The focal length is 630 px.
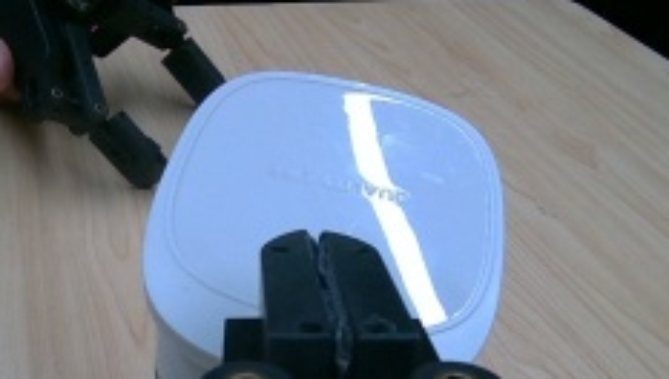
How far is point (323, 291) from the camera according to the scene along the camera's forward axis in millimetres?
92

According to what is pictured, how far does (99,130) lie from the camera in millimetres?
286

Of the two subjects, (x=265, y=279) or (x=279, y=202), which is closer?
(x=265, y=279)

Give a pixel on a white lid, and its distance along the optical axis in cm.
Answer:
(328, 190), 14.2 cm

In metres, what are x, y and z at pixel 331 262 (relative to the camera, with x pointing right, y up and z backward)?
(-0.001, -0.012, -0.100)

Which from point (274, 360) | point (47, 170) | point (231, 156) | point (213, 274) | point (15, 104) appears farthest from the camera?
point (15, 104)

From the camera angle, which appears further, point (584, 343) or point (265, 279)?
point (584, 343)

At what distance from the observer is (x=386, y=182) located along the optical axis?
0.14 meters

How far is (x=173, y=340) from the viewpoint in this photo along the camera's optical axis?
0.383ft

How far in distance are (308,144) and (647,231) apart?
0.928 ft

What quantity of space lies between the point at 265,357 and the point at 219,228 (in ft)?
0.18

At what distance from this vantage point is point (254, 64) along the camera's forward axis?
43.6 cm

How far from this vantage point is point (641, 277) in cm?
33.4

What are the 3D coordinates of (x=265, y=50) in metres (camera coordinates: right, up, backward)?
(-0.051, 0.100, -0.457)

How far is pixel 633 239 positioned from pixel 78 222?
0.956ft

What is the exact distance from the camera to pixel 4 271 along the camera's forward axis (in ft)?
0.83

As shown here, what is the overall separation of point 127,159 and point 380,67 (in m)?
0.23

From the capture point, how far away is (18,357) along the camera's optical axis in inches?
8.78
